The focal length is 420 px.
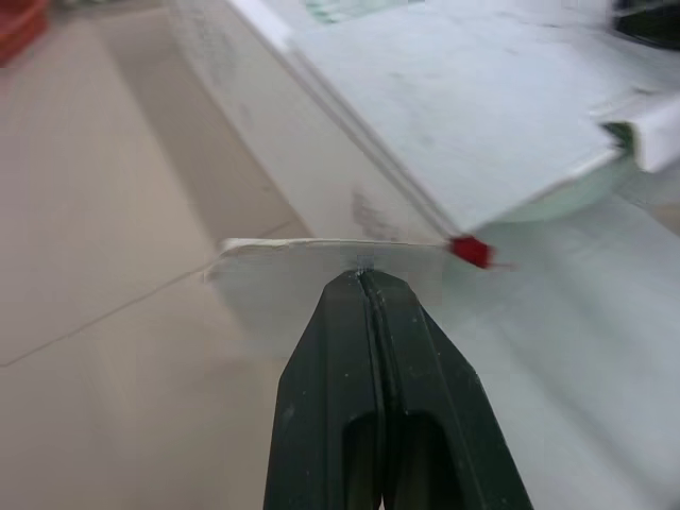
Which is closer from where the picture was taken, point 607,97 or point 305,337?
point 305,337

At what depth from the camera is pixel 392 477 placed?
0.210 feet

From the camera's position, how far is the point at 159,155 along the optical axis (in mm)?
231

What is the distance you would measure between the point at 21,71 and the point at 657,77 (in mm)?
351

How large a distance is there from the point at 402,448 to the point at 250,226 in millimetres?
156

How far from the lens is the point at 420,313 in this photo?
7.6cm

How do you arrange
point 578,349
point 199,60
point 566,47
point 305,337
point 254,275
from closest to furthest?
point 305,337, point 254,275, point 566,47, point 578,349, point 199,60

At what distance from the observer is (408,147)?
10.7 cm

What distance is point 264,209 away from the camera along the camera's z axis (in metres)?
0.208

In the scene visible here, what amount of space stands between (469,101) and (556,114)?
0.080ft

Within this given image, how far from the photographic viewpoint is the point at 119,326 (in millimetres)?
171

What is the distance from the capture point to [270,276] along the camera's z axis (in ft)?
0.337

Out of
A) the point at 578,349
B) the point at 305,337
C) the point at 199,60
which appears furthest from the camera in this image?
the point at 199,60

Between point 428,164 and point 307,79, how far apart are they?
52mm

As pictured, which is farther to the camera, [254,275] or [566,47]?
[566,47]

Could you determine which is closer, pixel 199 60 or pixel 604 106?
pixel 604 106

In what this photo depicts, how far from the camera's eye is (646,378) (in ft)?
0.523

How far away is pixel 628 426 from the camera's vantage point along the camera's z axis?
0.150 meters

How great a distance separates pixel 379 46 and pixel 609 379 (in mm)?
148

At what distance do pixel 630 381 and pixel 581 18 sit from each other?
0.135 metres

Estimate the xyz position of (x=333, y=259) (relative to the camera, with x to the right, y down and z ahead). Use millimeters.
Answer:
(-2, 2, 108)

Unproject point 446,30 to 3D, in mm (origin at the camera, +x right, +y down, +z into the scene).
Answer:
(34, -73, 137)

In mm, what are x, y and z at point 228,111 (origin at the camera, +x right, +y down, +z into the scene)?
(-64, -80, 235)
